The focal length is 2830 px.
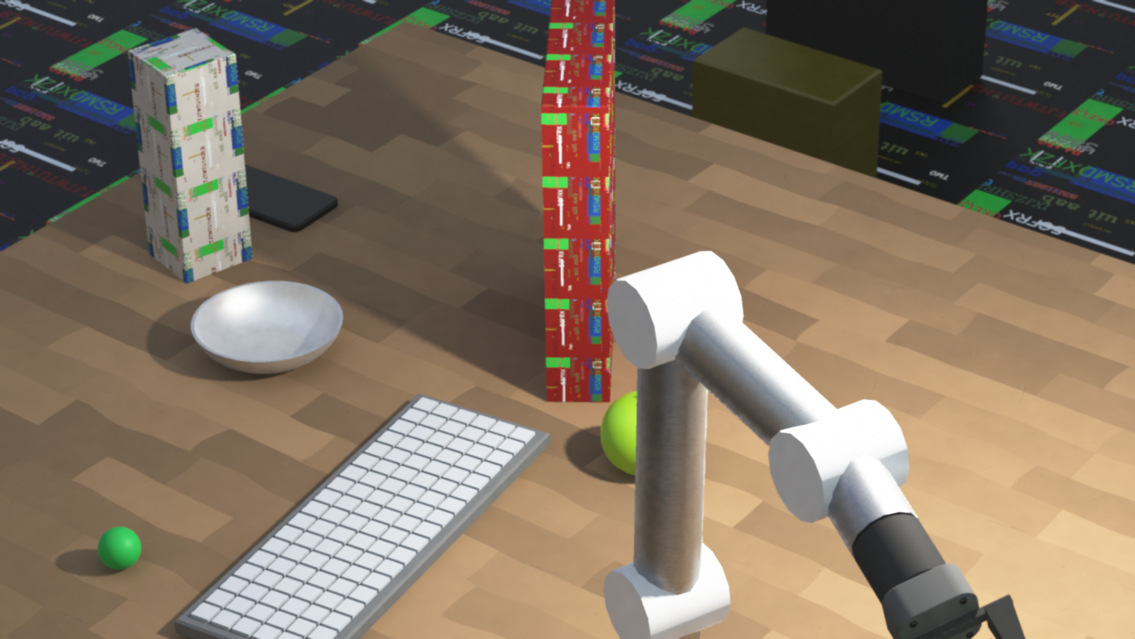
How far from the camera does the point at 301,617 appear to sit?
2178mm

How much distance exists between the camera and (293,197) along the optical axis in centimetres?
274.2

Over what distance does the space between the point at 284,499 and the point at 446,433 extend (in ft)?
0.493

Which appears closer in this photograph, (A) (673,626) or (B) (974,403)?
(A) (673,626)

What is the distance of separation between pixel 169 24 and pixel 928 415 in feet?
8.883

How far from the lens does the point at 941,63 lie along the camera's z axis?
4.559 metres

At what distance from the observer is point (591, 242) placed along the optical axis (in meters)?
2.365

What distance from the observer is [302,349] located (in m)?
2.521

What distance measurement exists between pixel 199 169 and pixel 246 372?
8.12 inches

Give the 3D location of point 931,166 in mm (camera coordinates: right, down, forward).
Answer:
(567, -238, 4423)

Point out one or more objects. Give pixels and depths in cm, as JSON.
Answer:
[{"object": "box", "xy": [579, 199], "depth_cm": 234.3}, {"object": "keyboard", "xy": [369, 528], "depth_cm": 227.2}]

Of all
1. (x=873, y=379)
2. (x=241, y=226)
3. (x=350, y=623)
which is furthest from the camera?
(x=241, y=226)

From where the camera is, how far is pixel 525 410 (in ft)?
8.010

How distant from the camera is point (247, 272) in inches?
103.95

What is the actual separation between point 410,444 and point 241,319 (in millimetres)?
265

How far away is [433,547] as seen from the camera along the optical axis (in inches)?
88.73

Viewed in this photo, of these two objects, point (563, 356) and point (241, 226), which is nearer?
point (563, 356)

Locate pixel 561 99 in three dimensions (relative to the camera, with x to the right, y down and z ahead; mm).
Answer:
(-5, -179, 2307)
